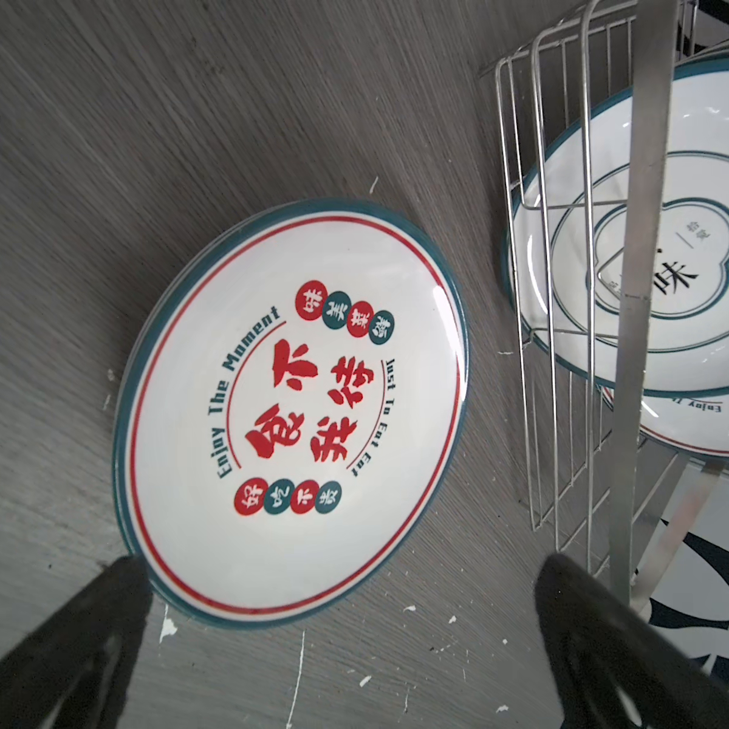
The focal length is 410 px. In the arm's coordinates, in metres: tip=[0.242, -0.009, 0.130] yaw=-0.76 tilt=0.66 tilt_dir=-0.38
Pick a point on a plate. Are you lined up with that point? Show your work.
Plate: pixel (296, 381)
Going straight down, the gripper lands at: (200, 433)
Error right in the image ~ 0.049 m
Error up in the image ~ 0.011 m
Image right, in the arm's axes = (cos(yaw), sin(yaw)) = (cos(-0.76), sin(-0.76)) = (0.725, -0.689)
Image up, in the arm's axes = (-sin(yaw), cos(yaw)) = (0.689, 0.725)
Move = error right * image right + error up * image up = 0.049 * (0.725, -0.689) + 0.011 * (0.689, 0.725) = (0.043, -0.026) m
Target = tip + move = (0.242, -0.009) + (0.043, -0.026) = (0.285, -0.035) m
Distance to move = sqrt(0.043**2 + (-0.026)**2) = 0.050 m
Lined up (within 0.02 m)? 0.050 >= 0.02, so no
